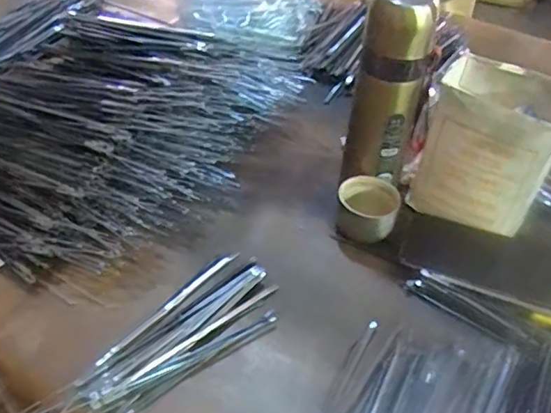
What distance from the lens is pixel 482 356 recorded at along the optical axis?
17.54 inches

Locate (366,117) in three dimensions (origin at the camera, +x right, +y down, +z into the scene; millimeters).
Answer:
(90, -88, 545)

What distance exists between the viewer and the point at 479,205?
0.548 meters

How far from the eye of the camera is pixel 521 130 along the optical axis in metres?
0.481

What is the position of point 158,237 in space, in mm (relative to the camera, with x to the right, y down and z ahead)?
(-119, 32, 566)

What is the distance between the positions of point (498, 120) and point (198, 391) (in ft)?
1.140

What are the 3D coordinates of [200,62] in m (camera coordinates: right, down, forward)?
(-0.080, -0.154, 0.595)

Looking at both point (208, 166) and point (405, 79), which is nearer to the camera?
point (405, 79)

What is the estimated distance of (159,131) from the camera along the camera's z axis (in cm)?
56.4

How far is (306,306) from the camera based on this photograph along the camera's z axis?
0.521 m

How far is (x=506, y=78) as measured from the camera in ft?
1.821

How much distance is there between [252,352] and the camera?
484mm

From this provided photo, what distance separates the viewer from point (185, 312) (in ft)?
1.645

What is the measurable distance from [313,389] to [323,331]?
58 mm

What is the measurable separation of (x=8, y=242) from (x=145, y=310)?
0.487ft

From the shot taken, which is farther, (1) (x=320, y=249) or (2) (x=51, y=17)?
(2) (x=51, y=17)

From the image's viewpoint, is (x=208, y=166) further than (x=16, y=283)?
Yes

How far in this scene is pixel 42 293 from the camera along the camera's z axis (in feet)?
1.690

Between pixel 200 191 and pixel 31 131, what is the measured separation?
0.576 ft

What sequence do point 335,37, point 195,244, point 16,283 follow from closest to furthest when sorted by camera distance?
point 16,283, point 195,244, point 335,37

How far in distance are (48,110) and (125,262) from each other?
6.71 inches

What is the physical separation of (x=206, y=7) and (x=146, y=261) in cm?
44.0

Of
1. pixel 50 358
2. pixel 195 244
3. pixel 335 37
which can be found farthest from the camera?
pixel 335 37
